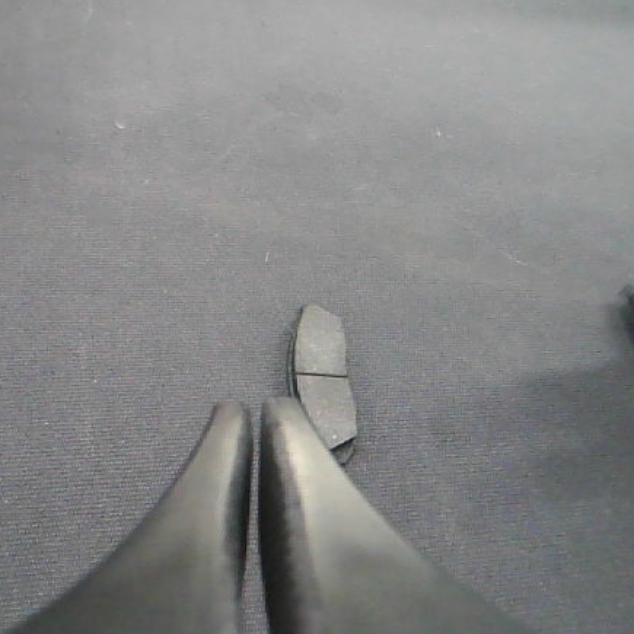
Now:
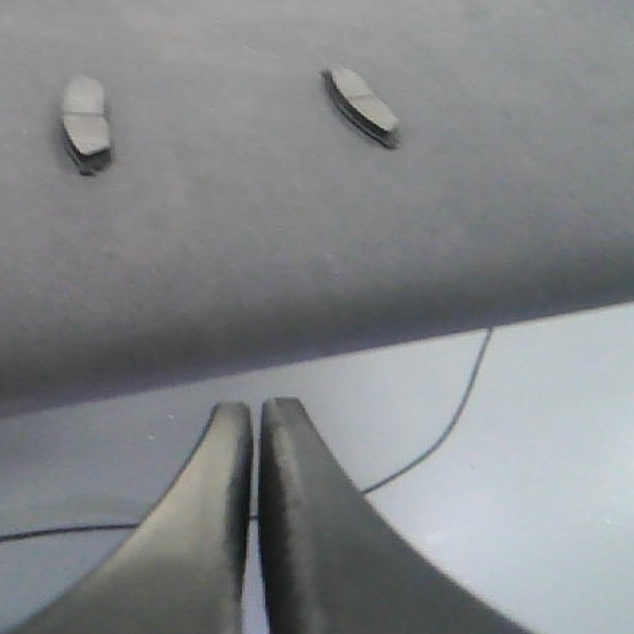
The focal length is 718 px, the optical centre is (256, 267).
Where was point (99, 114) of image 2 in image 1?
[341, 375]
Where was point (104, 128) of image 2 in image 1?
[348, 402]
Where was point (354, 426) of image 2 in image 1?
hidden
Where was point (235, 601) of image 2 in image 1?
on the gripper
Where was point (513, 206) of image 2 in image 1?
out of view
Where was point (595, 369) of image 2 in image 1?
out of view
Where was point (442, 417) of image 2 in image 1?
hidden
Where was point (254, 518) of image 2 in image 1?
on the gripper
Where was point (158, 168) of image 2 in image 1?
[415, 465]
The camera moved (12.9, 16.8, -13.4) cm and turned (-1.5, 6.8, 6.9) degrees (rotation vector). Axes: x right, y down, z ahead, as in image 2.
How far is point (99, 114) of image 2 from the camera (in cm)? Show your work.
Match in image 1: (341, 375)
Lens distortion: small
Without the rotation = (341, 375) rotated by (1.5, -6.8, -6.9) degrees = (267, 349)
Shift in y = 349 - 114 = 235 px
Pixels from centre = 349 - 267 = 82 px
Depth = (focal length * move down - pixels from centre * move ahead) / shift = (718 * 16.8 - 82 * (-13.4)) / 235 = (12062.4 - (-1098.8)) / 235 = 13161.2 / 235 = 56.0 cm
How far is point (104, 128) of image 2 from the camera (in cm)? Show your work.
Match in image 1: (348, 402)
Lens distortion: small
Without the rotation = (348, 402) rotated by (1.5, -6.8, -6.9) degrees = (276, 375)
Shift in y = 375 - 128 = 247 px
Pixels from centre = 375 - 267 = 108 px
Depth = (focal length * move down - pixels from centre * move ahead) / shift = (718 * 16.8 - 108 * (-13.4)) / 247 = (12062.4 - (-1447.2)) / 247 = 13509.6 / 247 = 54.7 cm
